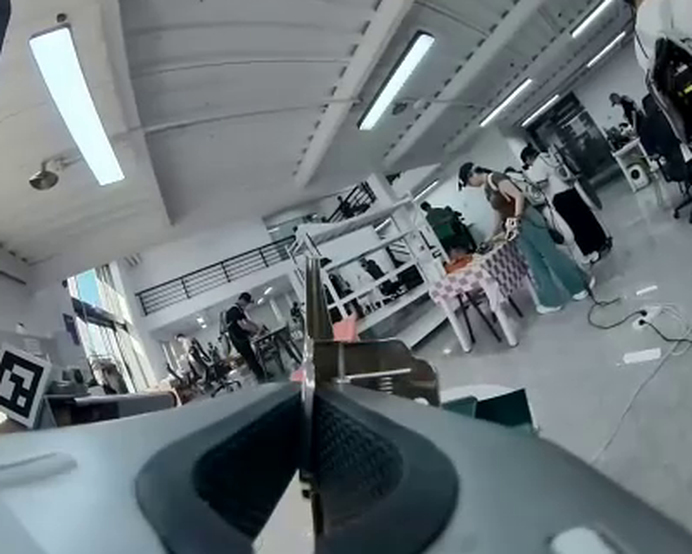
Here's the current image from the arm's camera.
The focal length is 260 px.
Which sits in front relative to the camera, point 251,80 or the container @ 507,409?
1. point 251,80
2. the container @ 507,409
2. the container @ 507,409

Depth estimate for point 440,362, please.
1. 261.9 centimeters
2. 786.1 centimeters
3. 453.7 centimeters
1. 261.9 centimeters

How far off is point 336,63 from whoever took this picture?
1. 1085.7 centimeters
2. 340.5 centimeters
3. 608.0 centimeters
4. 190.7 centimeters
4. 190.7 centimeters

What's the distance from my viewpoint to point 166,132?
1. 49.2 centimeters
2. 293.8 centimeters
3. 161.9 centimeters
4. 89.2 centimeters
3. 161.9 centimeters

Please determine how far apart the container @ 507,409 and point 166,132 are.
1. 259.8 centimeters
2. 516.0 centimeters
1. 259.8 centimeters

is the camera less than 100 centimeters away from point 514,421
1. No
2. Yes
2. Yes

